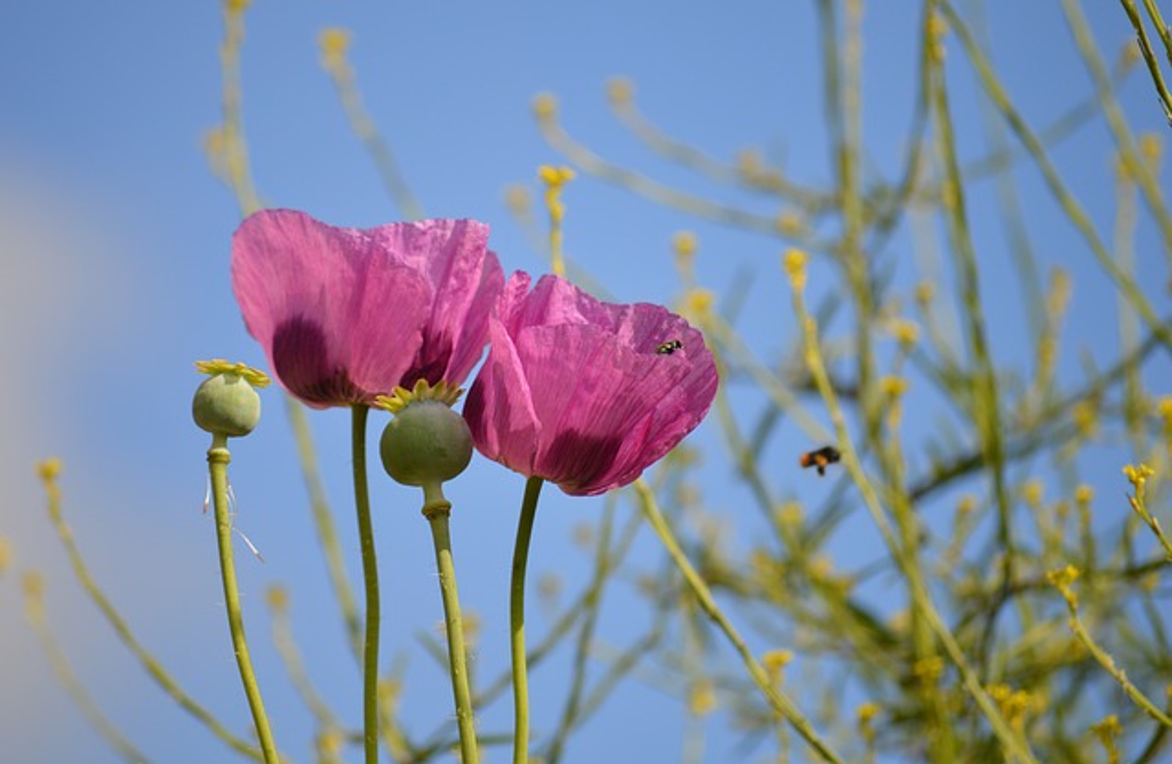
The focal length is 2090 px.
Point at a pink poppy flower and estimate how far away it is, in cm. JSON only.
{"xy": [365, 303], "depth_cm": 60.3}
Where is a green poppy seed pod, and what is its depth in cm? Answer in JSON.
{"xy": [425, 444], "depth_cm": 55.9}
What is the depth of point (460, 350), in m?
0.614
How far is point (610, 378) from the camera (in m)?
0.597
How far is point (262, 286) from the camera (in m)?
0.616
